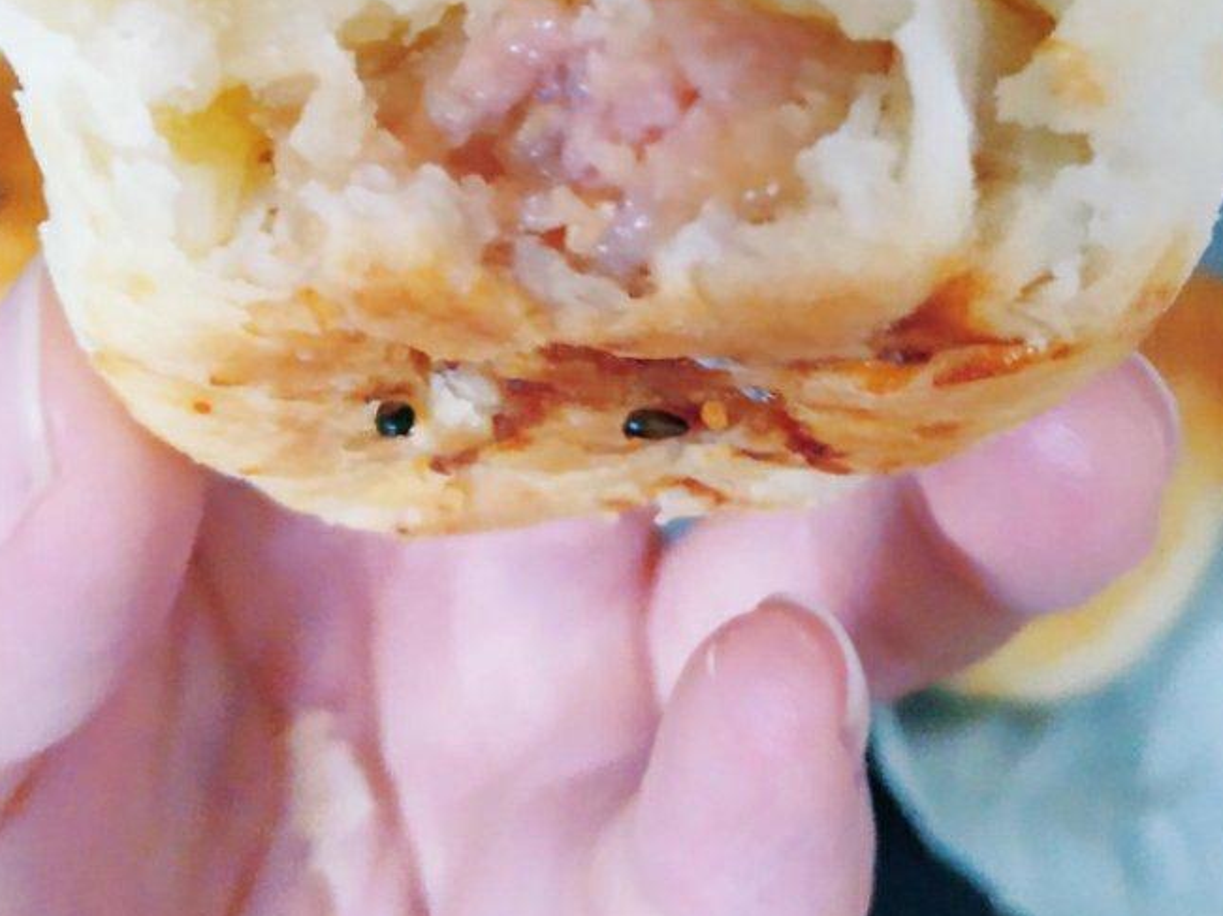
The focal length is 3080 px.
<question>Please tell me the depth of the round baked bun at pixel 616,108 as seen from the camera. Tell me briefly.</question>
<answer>It's roughly 0.145 metres from the lens.</answer>
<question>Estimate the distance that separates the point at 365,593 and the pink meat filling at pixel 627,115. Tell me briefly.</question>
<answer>Somewhere around 0.081 metres.</answer>
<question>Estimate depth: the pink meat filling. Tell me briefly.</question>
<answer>About 0.145 metres from the camera.</answer>
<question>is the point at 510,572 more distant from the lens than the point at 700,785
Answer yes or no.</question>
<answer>yes</answer>
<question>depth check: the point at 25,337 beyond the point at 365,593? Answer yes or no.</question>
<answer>no</answer>
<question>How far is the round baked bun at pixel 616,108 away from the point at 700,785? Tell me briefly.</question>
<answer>My estimate is 0.046 metres.</answer>
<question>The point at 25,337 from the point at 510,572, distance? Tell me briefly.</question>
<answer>Straight line: 0.061 metres.</answer>
